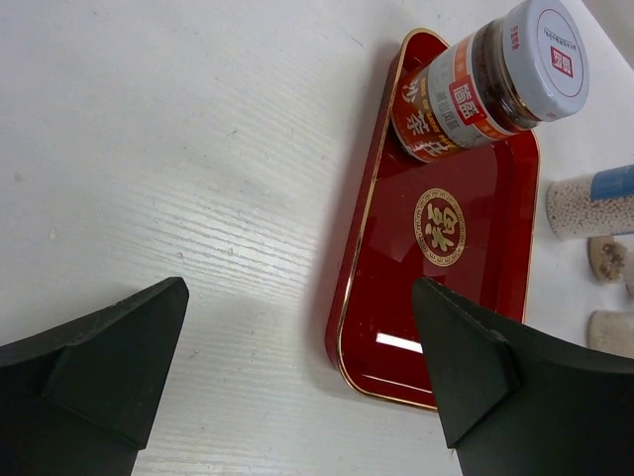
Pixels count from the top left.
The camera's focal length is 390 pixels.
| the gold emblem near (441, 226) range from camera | 28 cm |
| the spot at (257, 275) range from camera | 20 cm |
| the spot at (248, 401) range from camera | 19 cm |
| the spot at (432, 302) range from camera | 12 cm |
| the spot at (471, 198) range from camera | 30 cm |
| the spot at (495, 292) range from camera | 30 cm |
